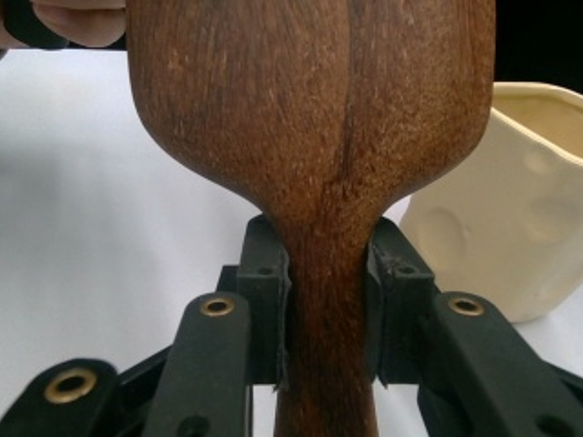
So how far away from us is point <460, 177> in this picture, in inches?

7.6in

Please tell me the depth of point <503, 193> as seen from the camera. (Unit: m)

0.172m

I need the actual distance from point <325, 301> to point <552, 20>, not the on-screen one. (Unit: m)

1.523m

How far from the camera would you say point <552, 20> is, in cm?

122.2cm

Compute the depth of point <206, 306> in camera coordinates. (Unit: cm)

6.7cm

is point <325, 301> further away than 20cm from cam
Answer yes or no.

no

